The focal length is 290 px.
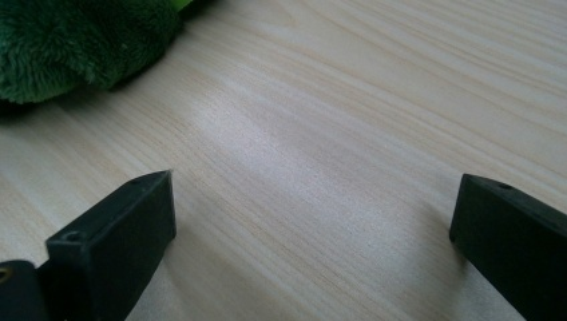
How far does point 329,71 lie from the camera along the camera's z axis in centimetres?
13.1

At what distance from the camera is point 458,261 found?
0.094 m

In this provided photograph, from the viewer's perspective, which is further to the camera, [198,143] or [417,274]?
[198,143]

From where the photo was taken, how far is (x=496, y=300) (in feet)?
0.291

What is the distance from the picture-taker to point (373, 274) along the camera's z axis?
9.2 cm

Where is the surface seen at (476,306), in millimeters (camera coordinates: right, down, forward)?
(59, 45, 88)

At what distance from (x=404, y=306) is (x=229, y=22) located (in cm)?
14.4

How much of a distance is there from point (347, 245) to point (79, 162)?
0.104 m

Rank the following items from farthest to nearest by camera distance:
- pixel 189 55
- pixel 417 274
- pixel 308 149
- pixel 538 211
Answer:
pixel 189 55 > pixel 308 149 > pixel 417 274 > pixel 538 211

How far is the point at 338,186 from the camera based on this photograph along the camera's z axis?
0.348 feet

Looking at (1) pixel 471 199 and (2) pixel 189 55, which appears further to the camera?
(2) pixel 189 55

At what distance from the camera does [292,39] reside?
141 millimetres

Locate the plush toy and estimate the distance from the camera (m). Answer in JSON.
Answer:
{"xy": [80, 40], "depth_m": 0.104}

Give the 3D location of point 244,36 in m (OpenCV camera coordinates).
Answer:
(-0.019, -0.060, 0.141)

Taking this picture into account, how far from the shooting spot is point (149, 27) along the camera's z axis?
0.122 m

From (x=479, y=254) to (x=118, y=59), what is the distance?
0.140 metres

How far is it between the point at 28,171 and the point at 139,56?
0.062 metres

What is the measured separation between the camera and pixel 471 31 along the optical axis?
0.143 meters
